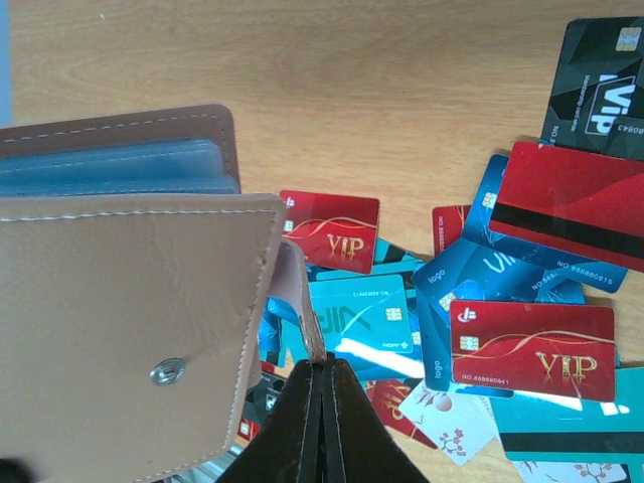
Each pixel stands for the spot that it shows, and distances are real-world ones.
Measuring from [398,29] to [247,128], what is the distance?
0.140 meters

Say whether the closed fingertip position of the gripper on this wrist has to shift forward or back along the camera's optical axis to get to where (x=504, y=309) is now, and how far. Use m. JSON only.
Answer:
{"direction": "forward", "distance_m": 0.140}

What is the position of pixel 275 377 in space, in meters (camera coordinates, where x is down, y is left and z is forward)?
(0.119, 0.038, 0.339)

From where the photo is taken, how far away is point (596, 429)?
0.222 m

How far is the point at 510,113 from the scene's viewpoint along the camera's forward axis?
22.9 cm

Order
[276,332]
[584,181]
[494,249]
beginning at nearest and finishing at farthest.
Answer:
1. [584,181]
2. [494,249]
3. [276,332]

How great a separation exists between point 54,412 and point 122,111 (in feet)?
1.265

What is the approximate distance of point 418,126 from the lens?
0.257m

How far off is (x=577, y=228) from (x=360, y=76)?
0.166m

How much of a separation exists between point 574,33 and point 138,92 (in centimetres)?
36.6

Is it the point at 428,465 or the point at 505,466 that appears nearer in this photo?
the point at 505,466

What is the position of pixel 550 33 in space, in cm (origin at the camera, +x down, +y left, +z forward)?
(-11.3, -12.7, 21.5)

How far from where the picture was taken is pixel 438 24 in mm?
244

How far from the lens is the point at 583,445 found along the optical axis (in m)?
0.226

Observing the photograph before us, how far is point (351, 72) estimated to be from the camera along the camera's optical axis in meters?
0.276

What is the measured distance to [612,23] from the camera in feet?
0.661

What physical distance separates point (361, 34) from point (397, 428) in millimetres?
279

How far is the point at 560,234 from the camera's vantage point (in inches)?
8.58

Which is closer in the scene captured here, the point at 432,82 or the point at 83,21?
the point at 432,82

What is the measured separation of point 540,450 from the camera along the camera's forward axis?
0.237m

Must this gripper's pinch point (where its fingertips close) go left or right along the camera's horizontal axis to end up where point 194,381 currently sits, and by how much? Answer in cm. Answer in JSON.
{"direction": "left", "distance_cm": 3.4}

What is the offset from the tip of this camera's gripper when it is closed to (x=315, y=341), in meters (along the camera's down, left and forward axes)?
(-0.010, 0.001, -0.004)

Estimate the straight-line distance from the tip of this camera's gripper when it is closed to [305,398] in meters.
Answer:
0.023

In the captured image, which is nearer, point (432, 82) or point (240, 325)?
point (240, 325)

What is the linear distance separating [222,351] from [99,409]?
32 millimetres

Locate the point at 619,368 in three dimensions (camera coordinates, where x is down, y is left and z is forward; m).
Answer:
(0.071, -0.164, 0.213)

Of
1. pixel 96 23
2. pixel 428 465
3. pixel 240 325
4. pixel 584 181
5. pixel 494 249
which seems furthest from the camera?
pixel 96 23
